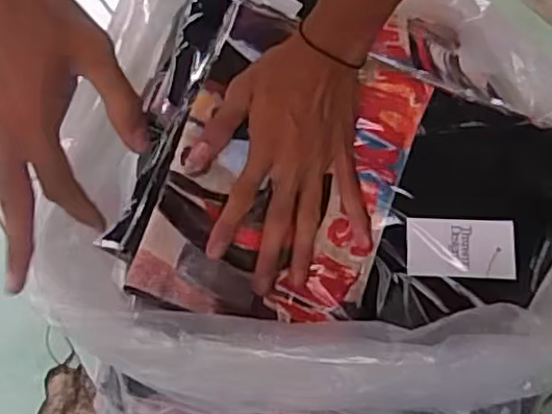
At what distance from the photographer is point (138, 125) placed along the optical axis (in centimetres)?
40.6

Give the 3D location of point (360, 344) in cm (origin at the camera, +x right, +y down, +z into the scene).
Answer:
(5.1, 8.2, 40.9)

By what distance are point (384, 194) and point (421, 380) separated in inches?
6.92

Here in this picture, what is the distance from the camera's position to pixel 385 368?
1.318ft

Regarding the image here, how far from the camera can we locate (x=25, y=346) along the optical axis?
0.806 metres

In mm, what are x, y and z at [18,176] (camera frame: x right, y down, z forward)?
(-153, -18, 395)

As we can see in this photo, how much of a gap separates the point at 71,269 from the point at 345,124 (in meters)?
0.235

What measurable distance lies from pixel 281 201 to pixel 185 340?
141 millimetres

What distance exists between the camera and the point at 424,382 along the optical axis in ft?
1.328

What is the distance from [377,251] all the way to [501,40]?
0.817 feet

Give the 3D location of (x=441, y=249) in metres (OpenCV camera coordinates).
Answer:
(0.127, 0.033, 0.526)

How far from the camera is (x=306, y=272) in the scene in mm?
523

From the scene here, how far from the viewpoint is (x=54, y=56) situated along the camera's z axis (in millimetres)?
368

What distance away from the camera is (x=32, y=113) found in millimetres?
366

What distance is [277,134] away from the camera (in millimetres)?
507

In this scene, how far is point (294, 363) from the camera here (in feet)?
1.362
